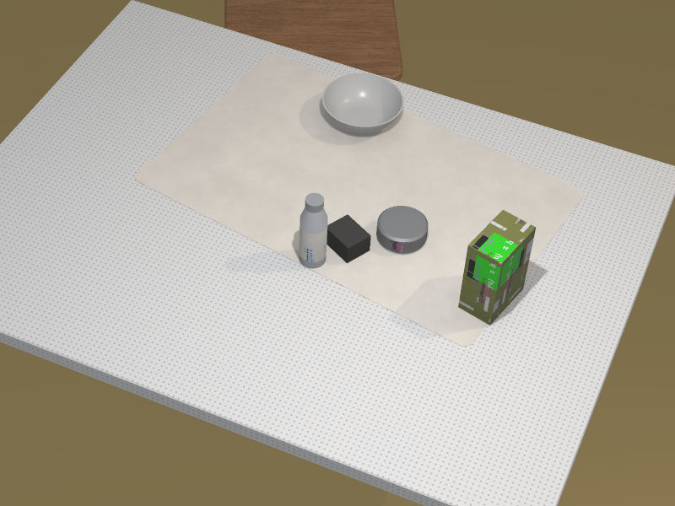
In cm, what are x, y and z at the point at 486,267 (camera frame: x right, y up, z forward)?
(22.8, -2.3, 209.6)

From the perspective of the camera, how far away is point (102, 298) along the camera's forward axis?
2.182 meters

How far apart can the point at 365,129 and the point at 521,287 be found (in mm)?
424

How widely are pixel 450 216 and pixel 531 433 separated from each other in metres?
0.460

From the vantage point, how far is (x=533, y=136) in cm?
248.9

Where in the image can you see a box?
(348, 239)

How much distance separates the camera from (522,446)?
79.48 inches

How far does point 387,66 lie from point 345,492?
1.051 m

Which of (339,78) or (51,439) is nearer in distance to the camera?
(339,78)

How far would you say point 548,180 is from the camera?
2.410m

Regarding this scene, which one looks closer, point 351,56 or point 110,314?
point 110,314

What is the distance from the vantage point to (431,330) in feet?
7.099

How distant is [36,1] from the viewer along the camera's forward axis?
4249 millimetres

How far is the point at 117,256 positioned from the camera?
2.245 m

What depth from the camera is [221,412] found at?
6.689 feet

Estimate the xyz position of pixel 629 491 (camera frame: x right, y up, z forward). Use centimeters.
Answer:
(66.2, -54.0, 310.1)

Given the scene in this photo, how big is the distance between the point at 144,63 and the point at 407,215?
0.639 meters
